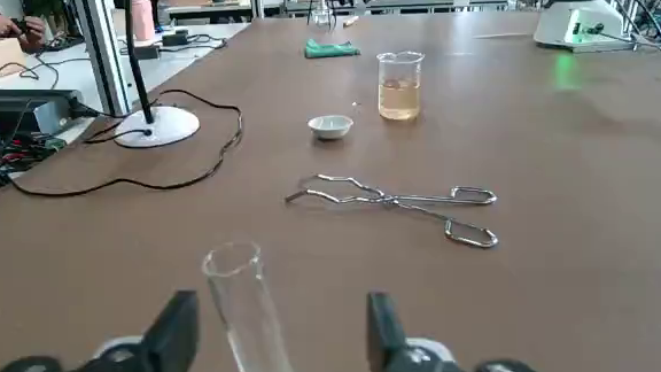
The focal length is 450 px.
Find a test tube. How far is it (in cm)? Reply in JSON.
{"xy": [233, 266], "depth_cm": 13.2}
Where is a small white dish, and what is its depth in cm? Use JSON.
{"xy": [333, 126], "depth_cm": 67.6}
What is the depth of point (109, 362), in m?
0.101
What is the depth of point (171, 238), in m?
0.467
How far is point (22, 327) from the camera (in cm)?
36.3
